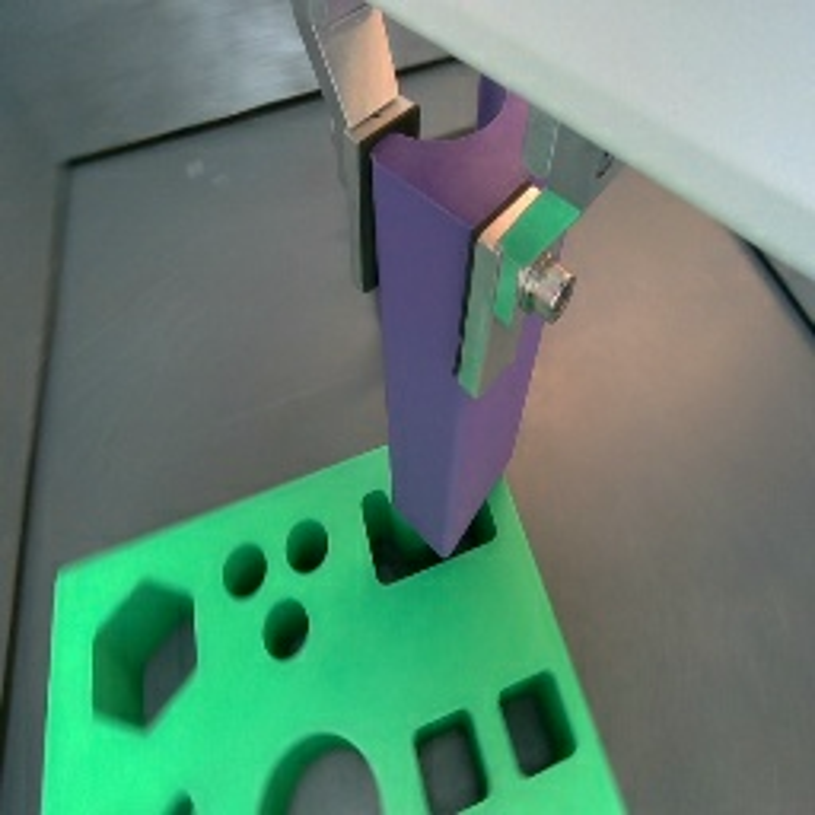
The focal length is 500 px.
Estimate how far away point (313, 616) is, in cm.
23.7
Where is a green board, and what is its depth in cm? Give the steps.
Pixel: (313, 619)
Opposite edges: (55, 631), (558, 631)
Span in pixels = 558 - 55 = 503 px
Physical span ≈ 24.0 cm
Distance from the camera = focal length × physical span / span in pixels = 500 × 24.0 / 503 = 23.9 cm
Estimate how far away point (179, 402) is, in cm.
35.2
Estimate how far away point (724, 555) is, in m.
0.289
